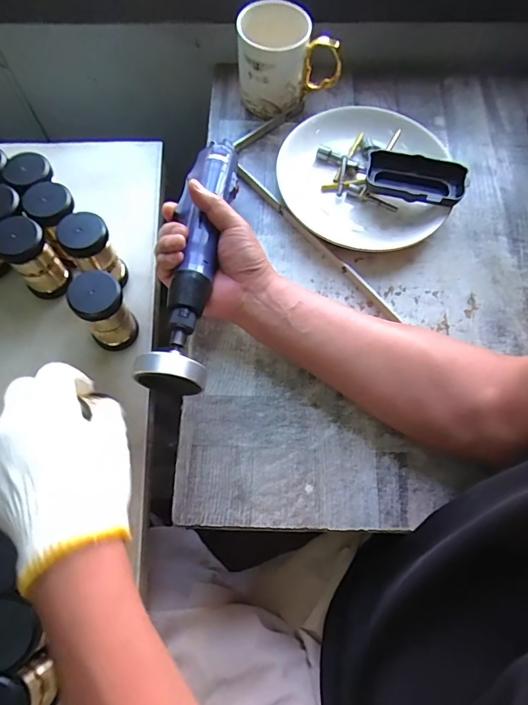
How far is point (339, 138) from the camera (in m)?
0.487
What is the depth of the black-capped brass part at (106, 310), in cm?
41.6
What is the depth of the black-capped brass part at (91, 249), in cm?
43.3
